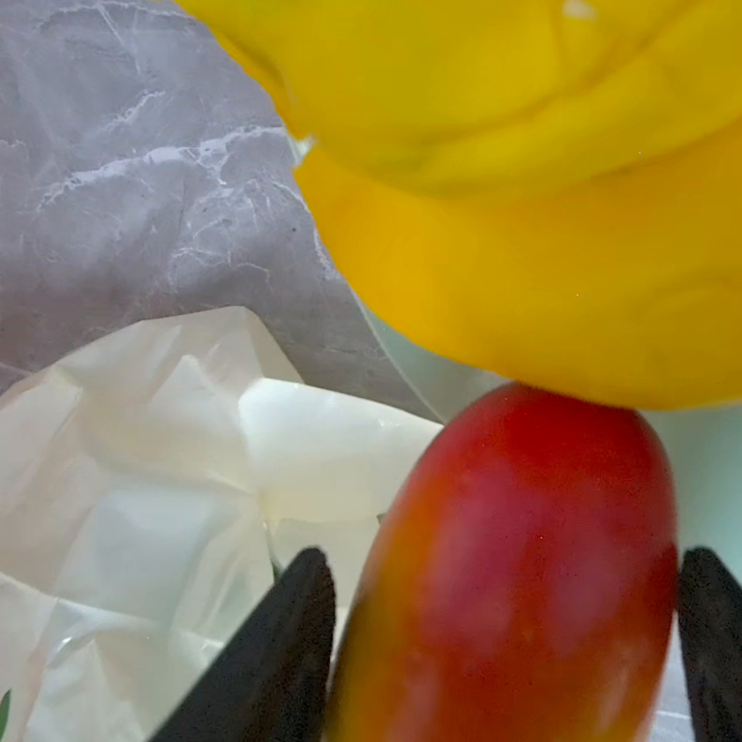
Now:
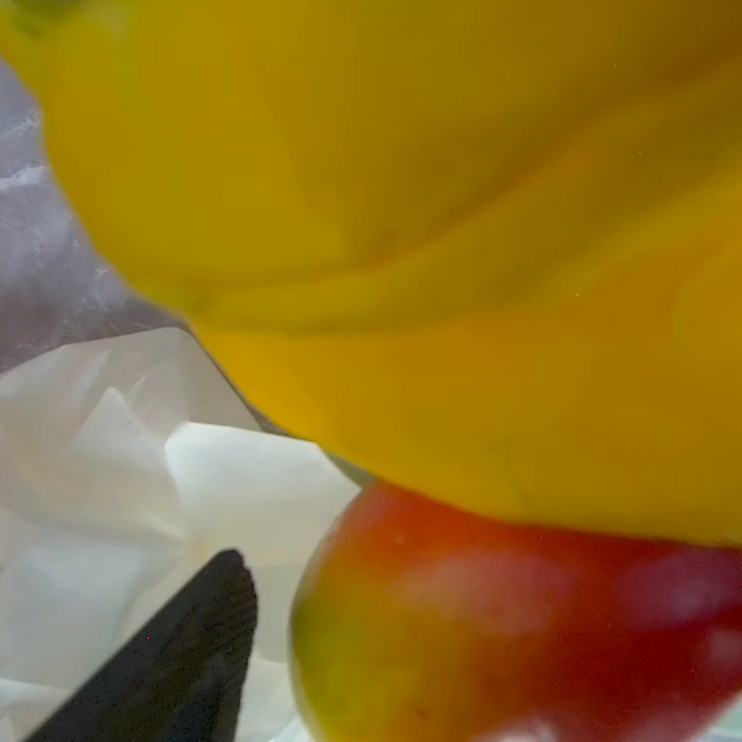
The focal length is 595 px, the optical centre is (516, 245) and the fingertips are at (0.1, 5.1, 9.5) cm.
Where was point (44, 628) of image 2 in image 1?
[126, 564]
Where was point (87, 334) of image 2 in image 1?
[157, 314]
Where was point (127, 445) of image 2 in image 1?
[199, 408]
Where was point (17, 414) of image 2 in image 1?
[98, 380]
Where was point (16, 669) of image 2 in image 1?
[102, 598]
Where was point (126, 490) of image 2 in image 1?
[196, 453]
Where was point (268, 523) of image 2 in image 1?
[328, 480]
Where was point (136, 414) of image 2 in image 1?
[210, 376]
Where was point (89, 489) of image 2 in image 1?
[161, 451]
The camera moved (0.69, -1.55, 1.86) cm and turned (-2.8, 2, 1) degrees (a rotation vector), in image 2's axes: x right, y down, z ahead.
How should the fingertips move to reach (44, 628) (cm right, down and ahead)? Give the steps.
Match in image 1: (126, 564)
Lens distortion: small
Corrected for the turn = (126, 564) rotated by (2.8, -2, -1) degrees = (111, 541)
Shift in y = 541 − 628 = -87 px
Pixels from centre = 541 − 245 = 296 px
Depth = (focal length × move down − pixels from centre × move ahead) ÷ shift = (595 × (-1.55) − 296 × 1.86) ÷ (-87) = (-922.25 − 550.56) ÷ (-87) = -1472.81 ÷ (-87) = 16.9 cm
Right of the camera ≈ -13.4 cm
Down from the camera ≈ 10.2 cm
Offset = (right, down, depth) − fingertips = (-13.4, 10.2, 16.9) − (0.1, 5.1, 9.5) = (-13.5, 5.1, 7.4) cm
Would closing now pinch that exact spot? no
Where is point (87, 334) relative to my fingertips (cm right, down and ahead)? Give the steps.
Match in image 1: (157, 314)
Lens distortion: small
Corrected for the turn = (157, 314) rotated by (2.8, -2, -1) degrees = (131, 292)
Shift in x = 131 − 87 = 44 px
Pixels from centre = 131 − 516 = -385 px
Depth = (focal length × move right − pixels from centre × move ahead) ÷ shift = (595 × 0.69 − (-385) × 1.86) ÷ 44 = (410.55 − (-716.1)) ÷ 44 = 1126.65 ÷ 44 = 25.6 cm
Right of the camera ≈ -18.4 cm
Down from the camera ≈ 3.6 cm
Offset = (right, down, depth) − fingertips = (-18.4, 3.6, 25.6) − (0.1, 5.1, 9.5) = (-18.5, -1.5, 16.1) cm
Would closing now pinch that exact spot? no
